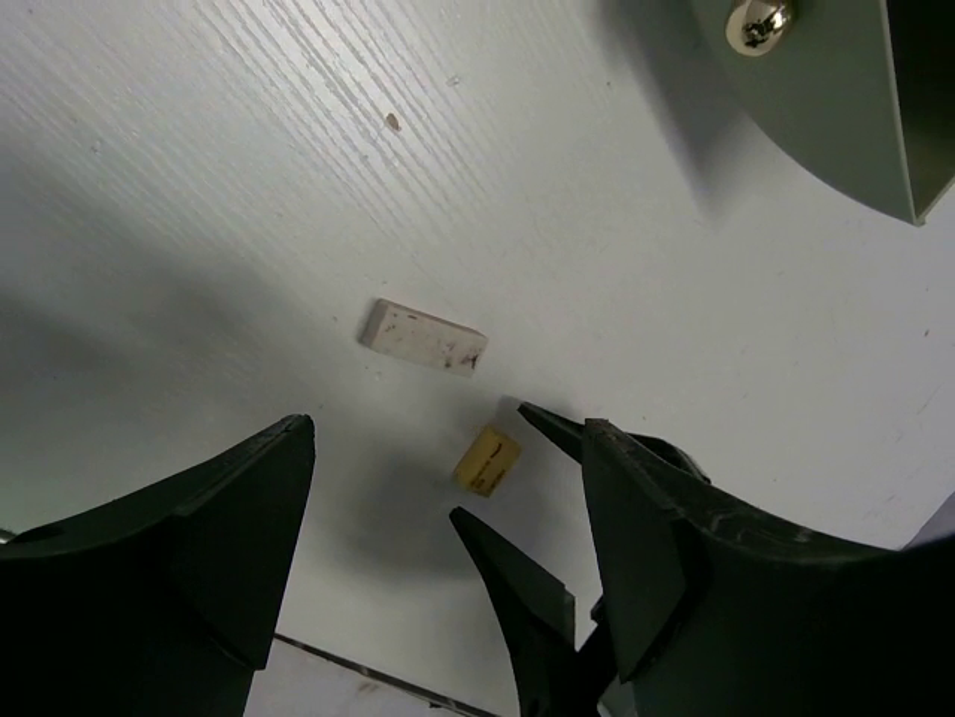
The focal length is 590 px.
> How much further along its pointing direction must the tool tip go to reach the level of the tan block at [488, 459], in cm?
7.1 centimeters.
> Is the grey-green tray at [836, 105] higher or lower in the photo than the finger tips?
Higher.
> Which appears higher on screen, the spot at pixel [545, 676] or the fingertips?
The fingertips.
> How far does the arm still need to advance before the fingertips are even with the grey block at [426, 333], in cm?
8.7 centimeters.
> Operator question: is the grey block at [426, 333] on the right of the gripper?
No.
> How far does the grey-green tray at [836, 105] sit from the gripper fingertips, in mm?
200 millimeters.
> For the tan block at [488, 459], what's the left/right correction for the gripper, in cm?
Right by 1.6 centimeters.
